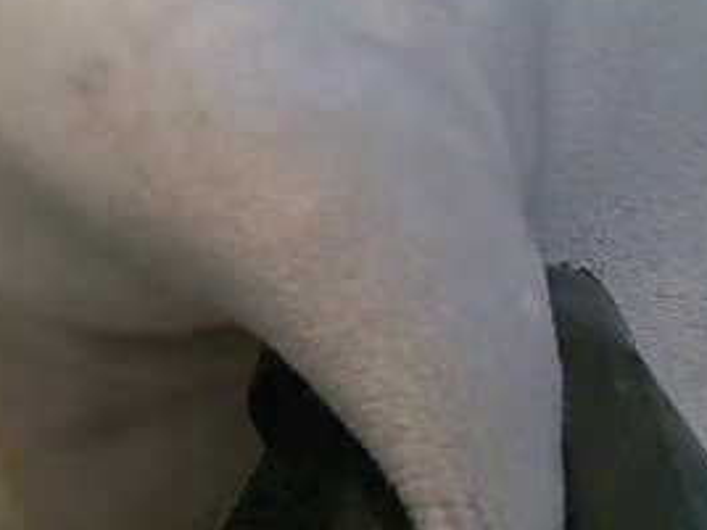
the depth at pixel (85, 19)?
about 7.6 cm
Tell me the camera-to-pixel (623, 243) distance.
about 10.3 cm
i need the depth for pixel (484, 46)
about 9.1 cm
